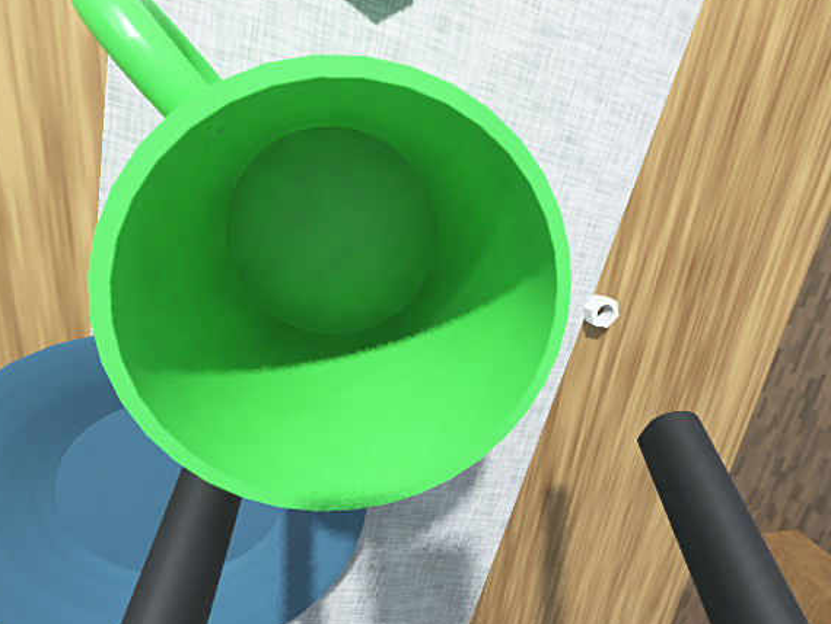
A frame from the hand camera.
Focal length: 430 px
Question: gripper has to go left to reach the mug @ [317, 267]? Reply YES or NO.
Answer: YES

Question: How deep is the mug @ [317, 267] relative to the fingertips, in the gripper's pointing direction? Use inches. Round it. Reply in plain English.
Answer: The remaining forward travel before the fingers are even with the mug @ [317, 267] is 3 in.

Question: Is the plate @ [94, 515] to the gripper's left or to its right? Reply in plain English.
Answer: Compared with the jaws, the plate @ [94, 515] is off to the left.

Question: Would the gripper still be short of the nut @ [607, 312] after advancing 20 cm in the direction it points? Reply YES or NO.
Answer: NO

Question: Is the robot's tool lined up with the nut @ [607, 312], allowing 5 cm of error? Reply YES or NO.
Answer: NO

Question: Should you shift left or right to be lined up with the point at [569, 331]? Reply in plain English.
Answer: The side of the gripper that the point at [569, 331] is on is the right.

